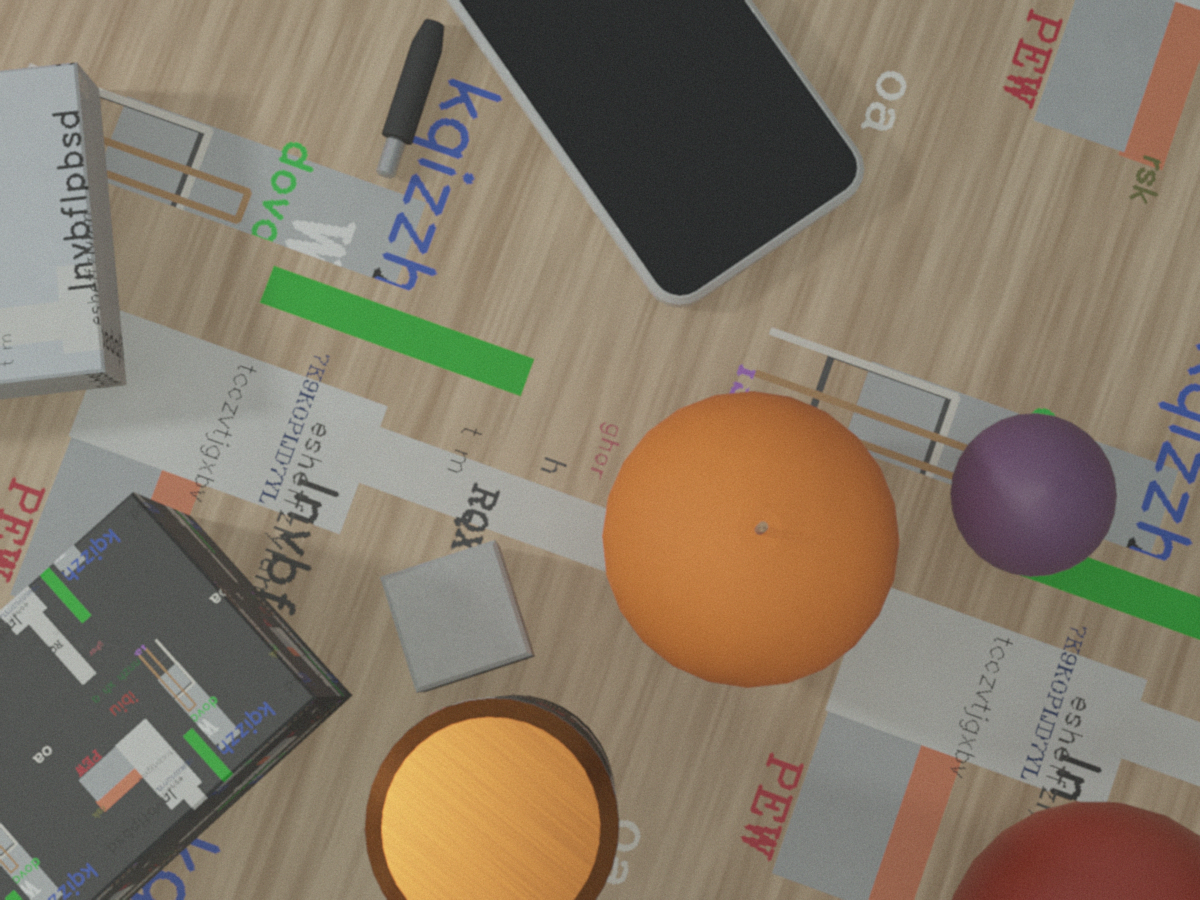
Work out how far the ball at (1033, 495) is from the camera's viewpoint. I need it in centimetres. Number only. 54
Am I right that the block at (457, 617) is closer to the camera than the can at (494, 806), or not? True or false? false
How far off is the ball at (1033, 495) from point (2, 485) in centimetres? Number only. 28
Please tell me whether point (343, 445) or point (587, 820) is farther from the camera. point (343, 445)
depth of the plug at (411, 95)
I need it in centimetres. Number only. 59
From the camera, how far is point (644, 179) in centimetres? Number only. 59
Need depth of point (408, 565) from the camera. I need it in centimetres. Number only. 59
